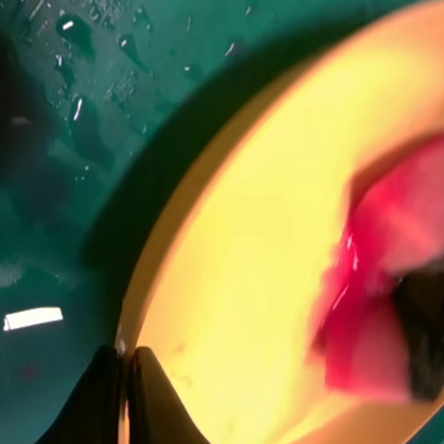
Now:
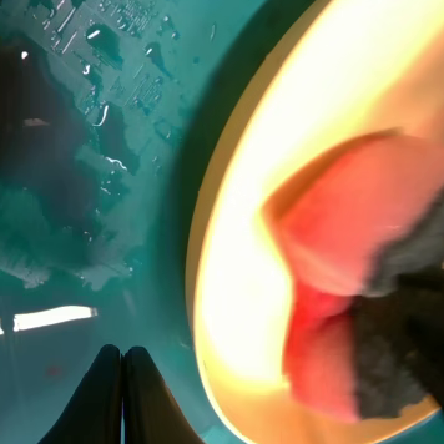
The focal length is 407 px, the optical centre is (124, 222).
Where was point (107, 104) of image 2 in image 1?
[81, 97]
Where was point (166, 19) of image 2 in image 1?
[140, 10]
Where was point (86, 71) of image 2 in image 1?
[58, 64]
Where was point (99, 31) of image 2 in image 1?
[72, 23]
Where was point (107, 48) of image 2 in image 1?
[80, 39]
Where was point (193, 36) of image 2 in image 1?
[169, 29]
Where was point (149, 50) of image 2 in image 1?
[123, 42]
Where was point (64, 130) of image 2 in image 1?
[35, 124]
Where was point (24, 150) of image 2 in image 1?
out of view
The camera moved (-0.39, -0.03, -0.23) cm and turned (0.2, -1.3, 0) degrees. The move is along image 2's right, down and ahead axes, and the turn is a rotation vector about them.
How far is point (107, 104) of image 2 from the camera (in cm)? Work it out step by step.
In image 1: (81, 97)
Lens distortion: small
Corrected for the turn = (81, 97) rotated by (-0.2, 1.3, 0) degrees = (90, 99)
Disparity in x = 90 - 107 = -17 px
Pixels from centre = 90 - 124 = -34 px
Depth = (focal length × move right - pixels from centre × move ahead) / disparity = (407 × (-0.39) - (-34) × (-0.23)) / (-17) = (-158.73 - 7.82) / (-17) = -166.55 / (-17) = 9.8 cm
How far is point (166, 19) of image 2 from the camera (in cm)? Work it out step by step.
In image 1: (140, 10)
Lens distortion: small
Corrected for the turn = (140, 10) rotated by (-0.2, 1.3, 0) degrees = (149, 12)
Disparity in x = 149 - 166 = -17 px
Pixels from centre = 149 - 124 = 25 px
Depth = (focal length × move right - pixels from centre × move ahead) / disparity = (407 × (-0.39) - 25 × (-0.23)) / (-17) = (-158.73 - (-5.75)) / (-17) = -152.98 / (-17) = 9.0 cm
